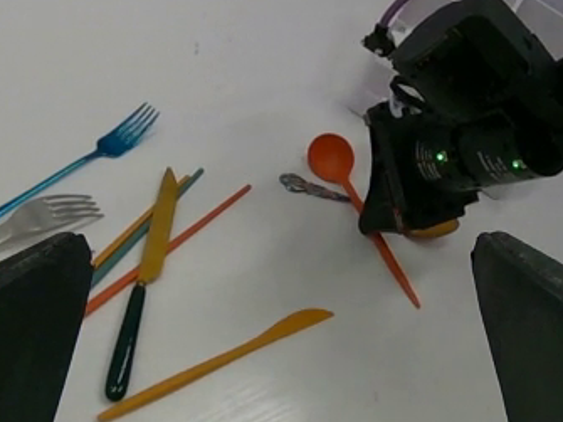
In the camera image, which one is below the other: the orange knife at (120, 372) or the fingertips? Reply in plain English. In the camera image, the orange knife at (120, 372) is below the fingertips.
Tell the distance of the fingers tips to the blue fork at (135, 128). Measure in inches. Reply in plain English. The gap between the jaw tips and the blue fork at (135, 128) is about 17.0 inches.
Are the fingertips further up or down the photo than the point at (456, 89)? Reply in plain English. The fingertips are further down in the photo.
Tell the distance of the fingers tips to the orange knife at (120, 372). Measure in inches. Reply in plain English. The gap between the jaw tips and the orange knife at (120, 372) is about 12.1 inches.
